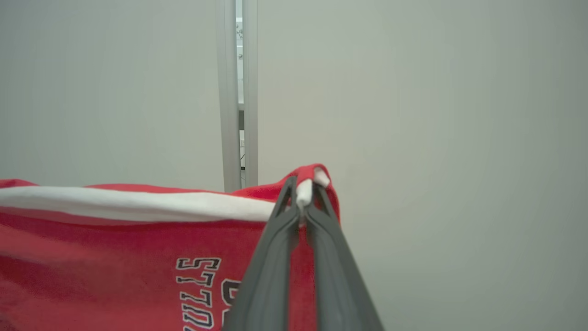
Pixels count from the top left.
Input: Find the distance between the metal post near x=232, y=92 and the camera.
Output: ~500 millimetres
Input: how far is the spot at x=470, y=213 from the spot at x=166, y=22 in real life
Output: ~788 millimetres
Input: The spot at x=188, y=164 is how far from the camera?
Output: ~546 millimetres
